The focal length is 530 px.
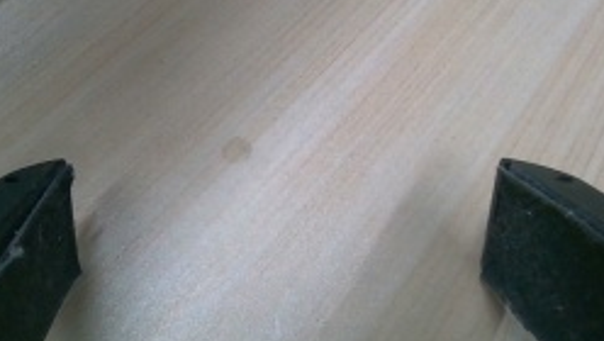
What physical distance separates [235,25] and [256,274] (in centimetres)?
6.4

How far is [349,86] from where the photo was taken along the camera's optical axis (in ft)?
0.418

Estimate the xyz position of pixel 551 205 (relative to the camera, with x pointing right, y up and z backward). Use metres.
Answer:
(0.033, -0.005, -0.075)

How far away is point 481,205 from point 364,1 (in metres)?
0.061

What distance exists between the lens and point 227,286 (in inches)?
4.01

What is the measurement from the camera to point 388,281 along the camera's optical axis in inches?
4.20

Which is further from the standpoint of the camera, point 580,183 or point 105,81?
point 105,81

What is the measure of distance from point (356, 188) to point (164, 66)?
5.4 centimetres

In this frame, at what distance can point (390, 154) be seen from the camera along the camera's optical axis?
0.394 feet

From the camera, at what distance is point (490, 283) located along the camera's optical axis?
107 mm

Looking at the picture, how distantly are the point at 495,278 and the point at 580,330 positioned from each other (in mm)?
34

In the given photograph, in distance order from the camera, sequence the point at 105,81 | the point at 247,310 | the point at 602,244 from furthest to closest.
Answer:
the point at 105,81 > the point at 247,310 > the point at 602,244

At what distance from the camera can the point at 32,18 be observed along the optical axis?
0.126m

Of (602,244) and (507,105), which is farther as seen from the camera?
(507,105)

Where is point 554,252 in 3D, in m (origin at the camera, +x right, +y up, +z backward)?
(0.033, -0.011, -0.074)

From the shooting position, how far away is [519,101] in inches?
5.17

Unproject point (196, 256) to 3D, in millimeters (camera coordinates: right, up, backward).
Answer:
(-21, -17, -104)

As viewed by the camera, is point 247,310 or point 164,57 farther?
point 164,57

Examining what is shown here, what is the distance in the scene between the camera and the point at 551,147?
0.413 ft

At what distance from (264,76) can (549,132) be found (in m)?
0.066

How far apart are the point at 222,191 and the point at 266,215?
0.011 meters

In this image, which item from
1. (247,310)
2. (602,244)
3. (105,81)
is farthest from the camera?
(105,81)

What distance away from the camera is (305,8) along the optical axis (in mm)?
138
